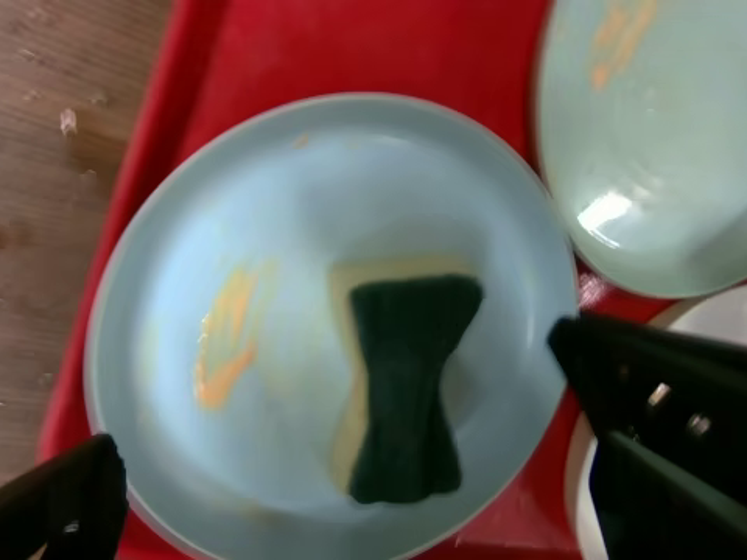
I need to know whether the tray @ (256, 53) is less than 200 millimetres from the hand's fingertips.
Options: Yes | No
Yes
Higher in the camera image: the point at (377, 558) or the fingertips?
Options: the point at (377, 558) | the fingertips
the fingertips
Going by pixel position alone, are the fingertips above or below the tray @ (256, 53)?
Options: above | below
below
